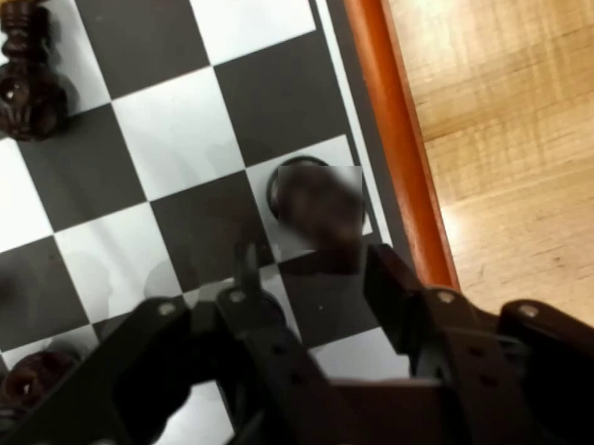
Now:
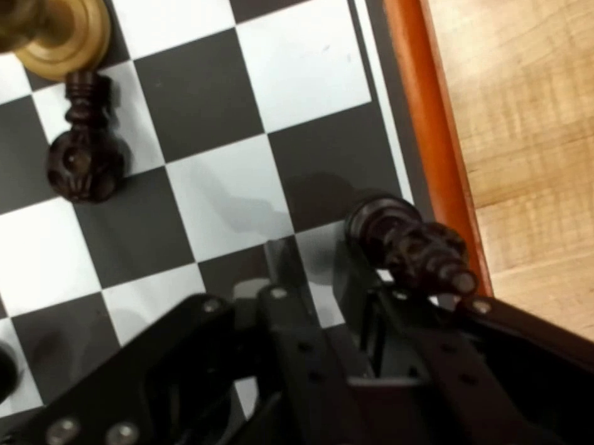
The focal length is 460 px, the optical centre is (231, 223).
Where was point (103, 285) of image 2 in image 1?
[55, 229]
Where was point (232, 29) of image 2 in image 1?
out of view
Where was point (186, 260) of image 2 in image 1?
[138, 200]
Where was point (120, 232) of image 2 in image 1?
[69, 173]
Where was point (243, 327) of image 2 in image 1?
on the gripper
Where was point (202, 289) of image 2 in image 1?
[156, 230]
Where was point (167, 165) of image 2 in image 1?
[113, 102]
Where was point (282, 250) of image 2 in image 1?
[233, 186]
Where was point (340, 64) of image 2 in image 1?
out of view
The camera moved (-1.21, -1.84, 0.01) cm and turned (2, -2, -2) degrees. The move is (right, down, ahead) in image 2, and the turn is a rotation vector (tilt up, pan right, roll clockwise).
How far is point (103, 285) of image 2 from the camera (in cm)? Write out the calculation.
Match in image 1: (55, 229)
Lens distortion: small
Corrected for the turn = (55, 229) rotated by (-2, 2, 2) degrees = (73, 239)
Disparity in y = 239 − 285 = -46 px
Pixels from centre = 239 − 223 = 16 px
Depth = (focal length × move down − pixels from centre × move ahead) ÷ disparity = (460 × (-1.84) − 16 × 0.01) ÷ (-46) = (-846.4 − 0.16) ÷ (-46) = -846.56 ÷ (-46) = 18.4 cm
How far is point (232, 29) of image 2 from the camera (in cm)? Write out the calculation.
Match in image 1: out of view, so can't triangulate
Depth ≈ 16.5 cm
